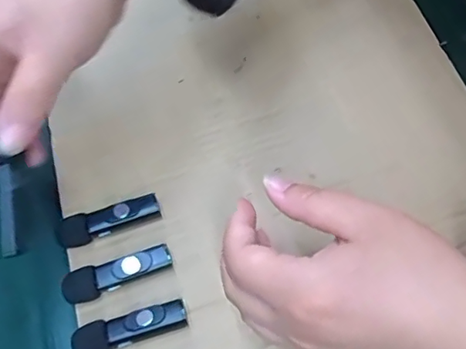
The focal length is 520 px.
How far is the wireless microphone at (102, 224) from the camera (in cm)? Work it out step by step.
Opposite edges: (57, 237), (159, 203)
Physical size across the line of sight ~ 6.9 cm
Size in the image = sqrt((159 - 57)**2 + (237 - 203)**2) = 108 px
Distance from the camera = focal length * physical size / size in the image = 520 * 6.9 / 108 = 33.2 cm
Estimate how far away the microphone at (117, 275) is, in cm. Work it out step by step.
Opposite edges: (62, 292), (171, 256)
Physical size across the line of sight ~ 7.1 cm
Size in the image = sqrt((171 - 62)**2 + (292 - 256)**2) = 115 px
Distance from the camera = focal length * physical size / size in the image = 520 * 7.1 / 115 = 32.1 cm
